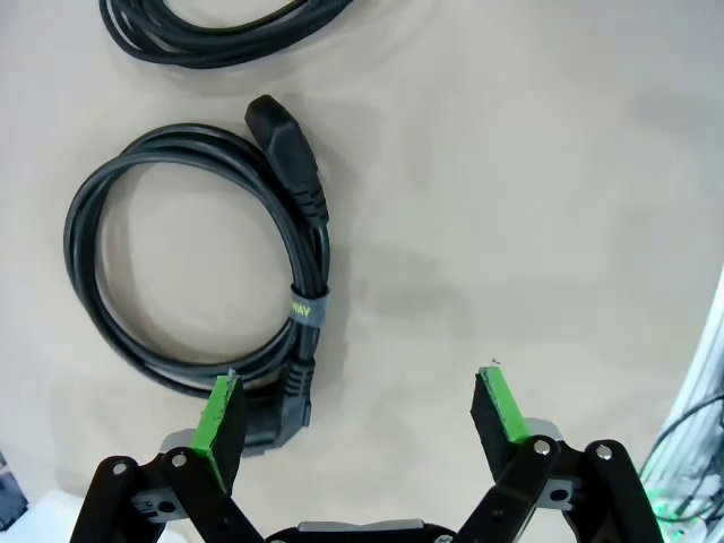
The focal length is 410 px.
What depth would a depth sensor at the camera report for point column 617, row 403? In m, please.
about 0.217 m
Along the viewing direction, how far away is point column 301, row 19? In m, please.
about 0.148 m
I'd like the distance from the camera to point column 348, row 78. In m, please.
about 0.169 m
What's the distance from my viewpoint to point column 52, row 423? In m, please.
about 0.255 m
